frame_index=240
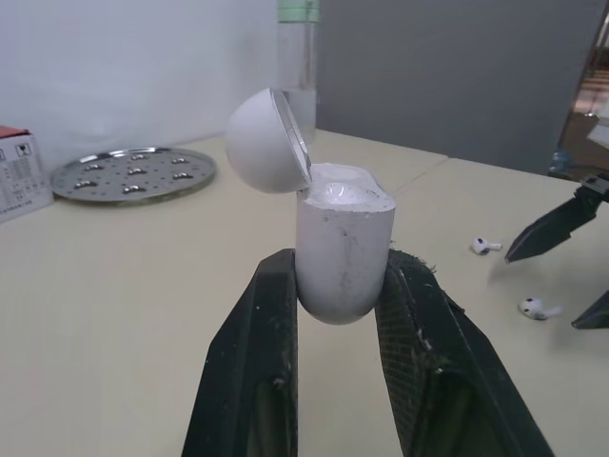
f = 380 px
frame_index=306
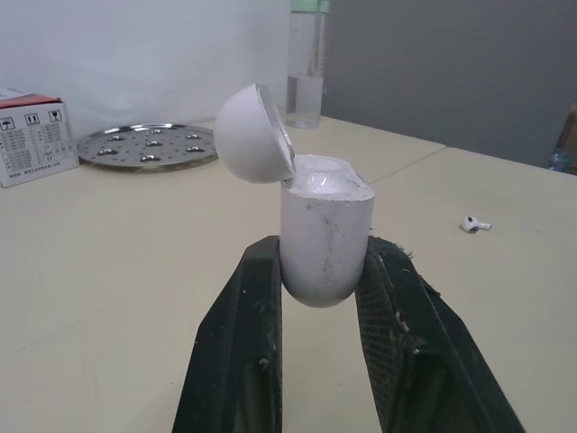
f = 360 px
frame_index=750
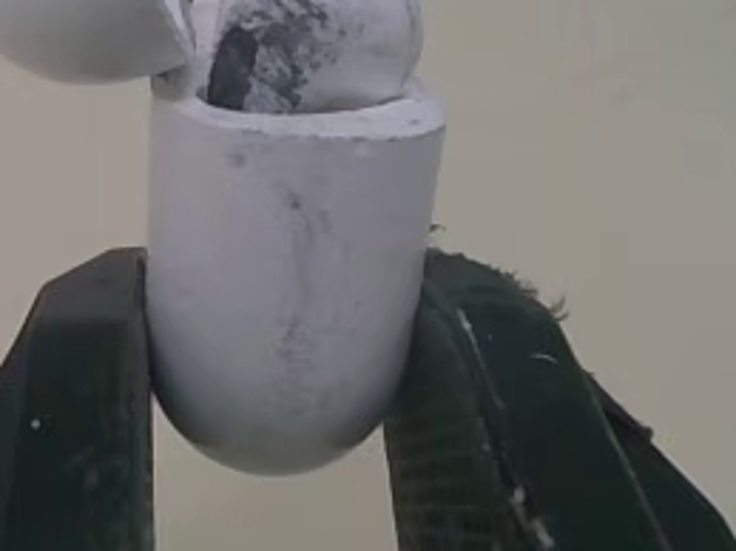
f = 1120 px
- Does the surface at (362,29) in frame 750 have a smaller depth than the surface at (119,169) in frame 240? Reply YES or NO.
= YES
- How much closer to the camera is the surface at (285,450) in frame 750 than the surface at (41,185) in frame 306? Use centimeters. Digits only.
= 31.7
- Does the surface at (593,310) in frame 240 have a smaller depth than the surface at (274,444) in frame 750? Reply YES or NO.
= NO
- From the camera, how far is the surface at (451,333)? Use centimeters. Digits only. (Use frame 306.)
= 6.2
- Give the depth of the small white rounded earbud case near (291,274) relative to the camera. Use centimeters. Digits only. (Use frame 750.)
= 7.7
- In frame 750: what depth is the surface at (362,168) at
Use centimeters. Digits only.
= 7.5
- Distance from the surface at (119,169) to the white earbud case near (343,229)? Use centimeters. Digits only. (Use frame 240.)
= 52.1
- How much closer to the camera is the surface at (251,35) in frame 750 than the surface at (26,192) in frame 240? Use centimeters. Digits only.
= 33.7
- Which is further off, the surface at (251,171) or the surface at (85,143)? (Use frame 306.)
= surface at (85,143)
